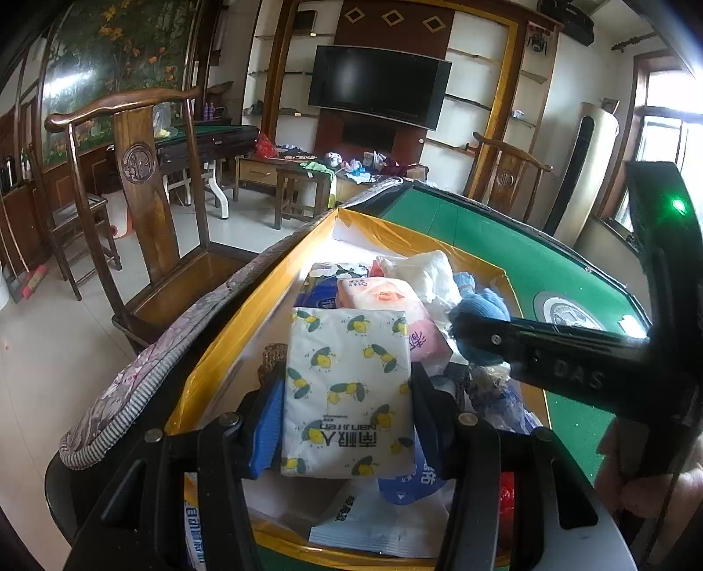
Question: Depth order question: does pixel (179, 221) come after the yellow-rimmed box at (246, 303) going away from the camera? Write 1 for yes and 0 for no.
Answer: 1

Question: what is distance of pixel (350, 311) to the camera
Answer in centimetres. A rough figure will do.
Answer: It's 12 cm away.

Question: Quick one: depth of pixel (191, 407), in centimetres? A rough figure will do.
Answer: 11 cm, roughly.

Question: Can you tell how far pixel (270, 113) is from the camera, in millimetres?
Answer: Estimated at 2249 mm.

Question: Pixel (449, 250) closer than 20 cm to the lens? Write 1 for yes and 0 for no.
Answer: 0

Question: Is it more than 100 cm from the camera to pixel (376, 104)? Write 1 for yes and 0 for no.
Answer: 1

